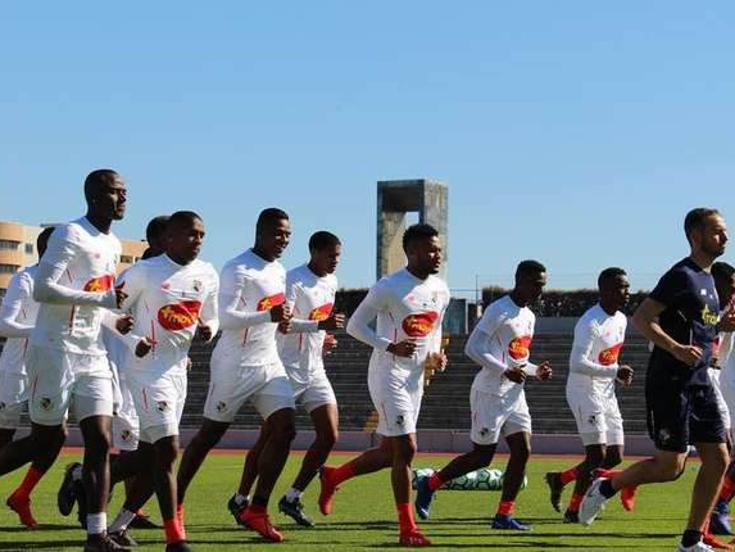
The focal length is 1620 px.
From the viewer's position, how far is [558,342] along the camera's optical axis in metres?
45.2

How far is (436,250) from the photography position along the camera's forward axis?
11.8m

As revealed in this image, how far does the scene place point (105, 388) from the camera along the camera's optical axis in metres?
10.0

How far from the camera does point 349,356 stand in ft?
149

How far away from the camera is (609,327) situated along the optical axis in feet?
49.9

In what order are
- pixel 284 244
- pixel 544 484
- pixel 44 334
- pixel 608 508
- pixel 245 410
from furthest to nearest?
pixel 245 410
pixel 544 484
pixel 608 508
pixel 284 244
pixel 44 334

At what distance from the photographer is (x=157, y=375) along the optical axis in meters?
10.3

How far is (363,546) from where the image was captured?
1122 cm

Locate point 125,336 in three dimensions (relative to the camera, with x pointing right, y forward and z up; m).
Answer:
(-1.57, 10.43, -0.39)

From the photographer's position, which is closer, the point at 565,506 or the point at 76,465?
the point at 76,465

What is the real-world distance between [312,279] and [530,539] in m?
2.98

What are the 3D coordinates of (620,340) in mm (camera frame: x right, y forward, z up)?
(2401, 15469, -616)

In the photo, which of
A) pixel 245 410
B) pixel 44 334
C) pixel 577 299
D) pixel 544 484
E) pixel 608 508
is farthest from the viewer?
pixel 577 299

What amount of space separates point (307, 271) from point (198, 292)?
310 cm

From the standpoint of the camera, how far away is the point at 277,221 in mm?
12282

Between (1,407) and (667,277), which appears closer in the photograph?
(667,277)

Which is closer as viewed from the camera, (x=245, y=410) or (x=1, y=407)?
(x=1, y=407)

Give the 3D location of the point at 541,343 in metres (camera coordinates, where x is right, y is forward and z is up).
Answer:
(4.85, 45.20, -1.87)

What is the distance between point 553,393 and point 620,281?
26.3 meters

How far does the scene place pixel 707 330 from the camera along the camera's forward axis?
10.3 m

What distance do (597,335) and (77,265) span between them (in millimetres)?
6575

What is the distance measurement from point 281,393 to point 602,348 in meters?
4.25

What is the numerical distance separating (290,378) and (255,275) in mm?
1271
